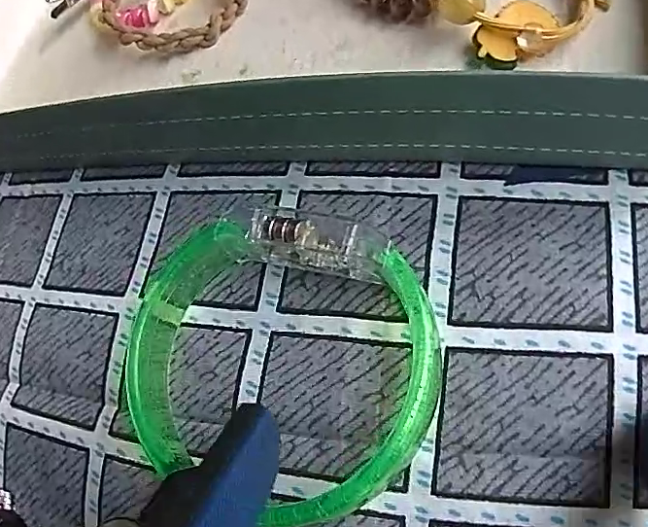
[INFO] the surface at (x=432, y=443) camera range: 124 mm.
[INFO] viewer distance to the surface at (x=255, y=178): 168 mm.
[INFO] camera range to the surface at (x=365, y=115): 137 mm.
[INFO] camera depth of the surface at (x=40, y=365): 167 mm.
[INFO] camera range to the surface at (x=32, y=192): 201 mm.
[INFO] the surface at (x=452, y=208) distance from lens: 145 mm.
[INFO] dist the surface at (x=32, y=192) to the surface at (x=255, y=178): 95 mm.
